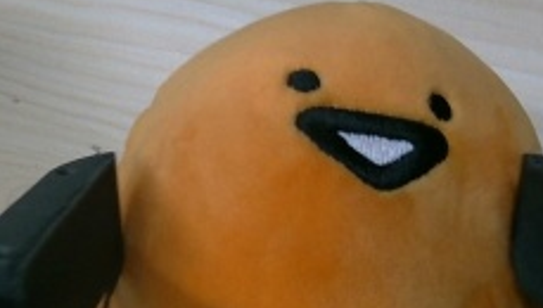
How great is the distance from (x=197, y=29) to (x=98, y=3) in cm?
5.8

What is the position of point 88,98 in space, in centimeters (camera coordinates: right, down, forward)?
(-8.4, -2.6, 23.5)

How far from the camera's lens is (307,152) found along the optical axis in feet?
0.256

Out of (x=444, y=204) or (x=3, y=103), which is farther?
(x=3, y=103)

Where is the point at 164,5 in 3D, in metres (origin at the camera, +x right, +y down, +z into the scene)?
(-0.051, -0.071, 0.246)

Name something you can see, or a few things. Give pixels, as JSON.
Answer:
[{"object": "round orange plush toy", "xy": [328, 254]}]

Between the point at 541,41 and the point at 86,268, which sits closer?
the point at 86,268

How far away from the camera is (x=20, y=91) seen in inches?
9.63

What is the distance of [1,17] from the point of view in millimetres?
265

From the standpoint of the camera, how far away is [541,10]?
208 millimetres

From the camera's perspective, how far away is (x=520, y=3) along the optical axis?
0.211 meters

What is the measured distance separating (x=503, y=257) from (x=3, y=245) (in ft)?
0.242

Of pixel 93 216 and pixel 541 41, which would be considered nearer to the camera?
pixel 93 216

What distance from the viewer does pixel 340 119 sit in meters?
0.079

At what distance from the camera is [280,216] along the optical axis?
76 mm

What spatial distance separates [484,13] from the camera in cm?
21.3

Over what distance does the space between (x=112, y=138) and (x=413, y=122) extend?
0.563 ft

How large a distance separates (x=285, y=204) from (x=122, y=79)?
17.9 cm
